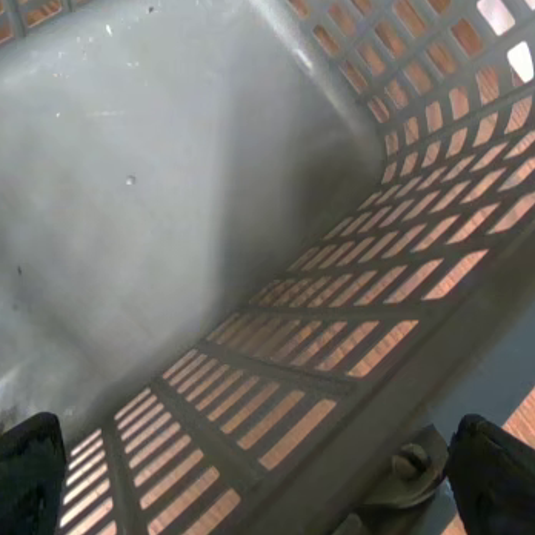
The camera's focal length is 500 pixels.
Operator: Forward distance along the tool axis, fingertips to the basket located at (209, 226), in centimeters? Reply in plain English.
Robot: Projected onto the approach axis, the distance from the fingertips to the basket located at (209, 226) comes to 27 cm.
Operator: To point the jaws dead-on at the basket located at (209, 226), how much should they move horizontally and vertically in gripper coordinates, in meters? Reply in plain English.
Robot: In the gripper's own frame, pointing the fingers straight at the basket located at (209, 226) calls for a shift of 0.03 m left and 0.06 m down.
